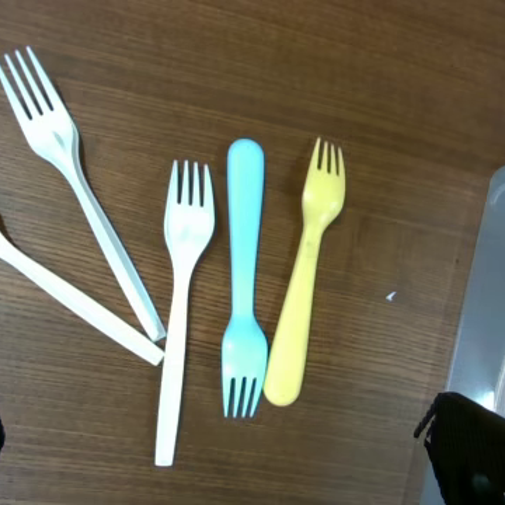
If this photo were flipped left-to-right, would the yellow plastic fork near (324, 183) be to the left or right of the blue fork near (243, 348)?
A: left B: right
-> A
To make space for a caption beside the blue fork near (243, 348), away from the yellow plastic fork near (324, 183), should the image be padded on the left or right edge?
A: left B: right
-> A
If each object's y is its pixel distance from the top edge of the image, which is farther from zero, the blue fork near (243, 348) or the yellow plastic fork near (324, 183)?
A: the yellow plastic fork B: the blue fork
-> B
